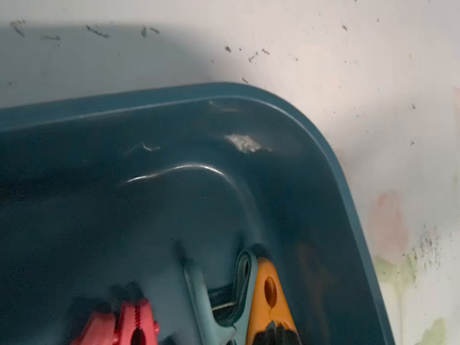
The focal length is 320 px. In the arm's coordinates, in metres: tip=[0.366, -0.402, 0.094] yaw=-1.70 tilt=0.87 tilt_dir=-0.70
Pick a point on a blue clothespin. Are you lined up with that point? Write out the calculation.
Blue clothespin: pixel (222, 334)
Where the gripper would land if lowered straight down: (200, 297)
Gap right in the picture ≈ 0.010 m
Gap up in the picture ≈ -0.015 m
Picture right, in the arm's axes = (cos(yaw), sin(yaw)) = (cos(-1.70), sin(-1.70)) = (-0.129, -0.992)
Picture up, in the arm's axes = (-sin(yaw), cos(yaw)) = (0.992, -0.129)
Move = gap right × picture right + gap up × picture up = 0.010 × (-0.129, -0.992) + (-0.015) × (0.992, -0.129) = (-0.016, -0.008) m
New position = tip + move = (0.366, -0.402) + (-0.016, -0.008) = (0.350, -0.410) m
Distance to move = √((-0.016)² + (-0.008)²) = 0.018 m
Lined up (within 0.02 m)? 0.018 < 0.02, so yes
